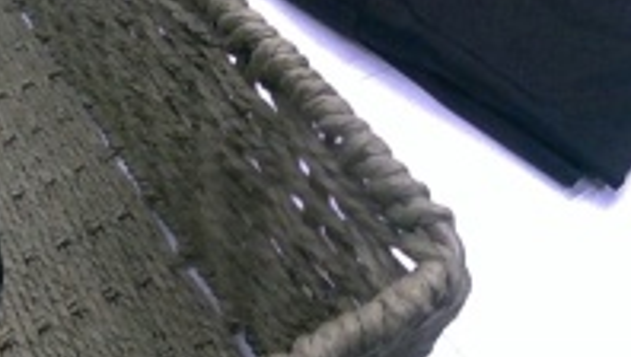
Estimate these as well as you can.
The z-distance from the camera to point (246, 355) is 20.6 cm.
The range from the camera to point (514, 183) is 25.9 cm.
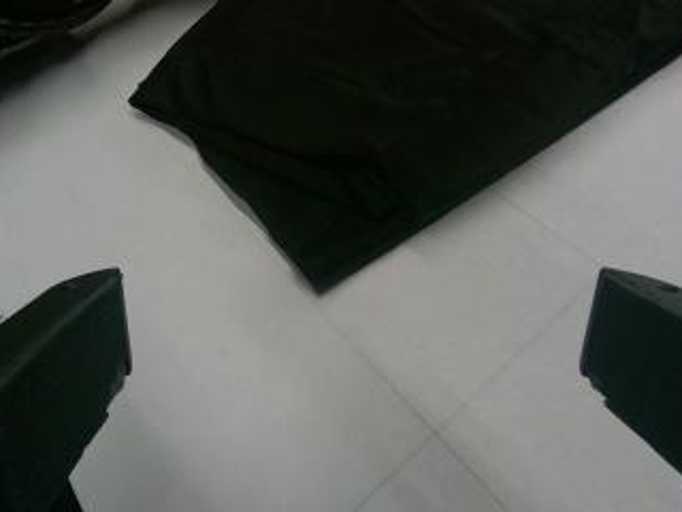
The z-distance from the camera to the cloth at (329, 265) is 18.9 cm.
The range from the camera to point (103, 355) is 7.8 cm.
